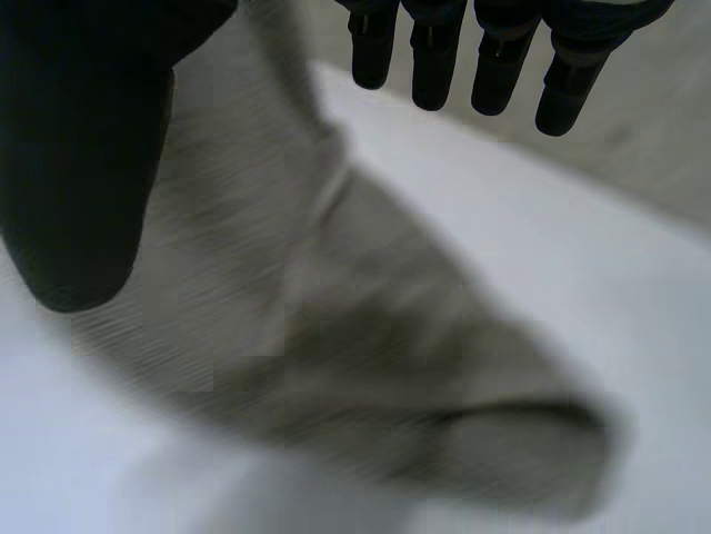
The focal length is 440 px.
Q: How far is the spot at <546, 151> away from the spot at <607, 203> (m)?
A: 0.114 m
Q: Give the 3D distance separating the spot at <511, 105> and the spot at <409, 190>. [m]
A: 0.236 m
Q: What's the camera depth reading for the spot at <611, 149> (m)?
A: 0.602 m
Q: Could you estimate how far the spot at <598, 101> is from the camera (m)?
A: 0.585 m
